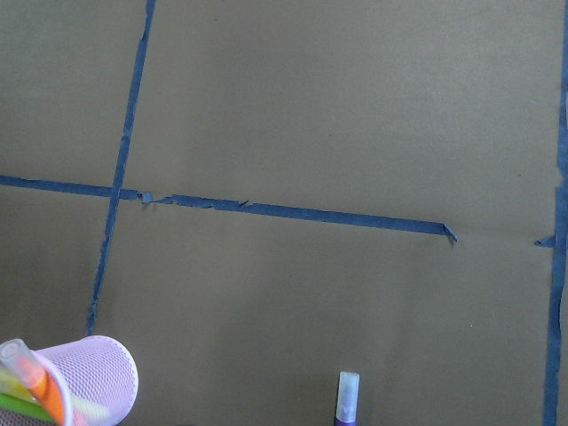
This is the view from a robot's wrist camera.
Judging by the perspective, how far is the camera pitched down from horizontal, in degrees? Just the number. 77
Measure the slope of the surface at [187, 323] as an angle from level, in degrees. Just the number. 0
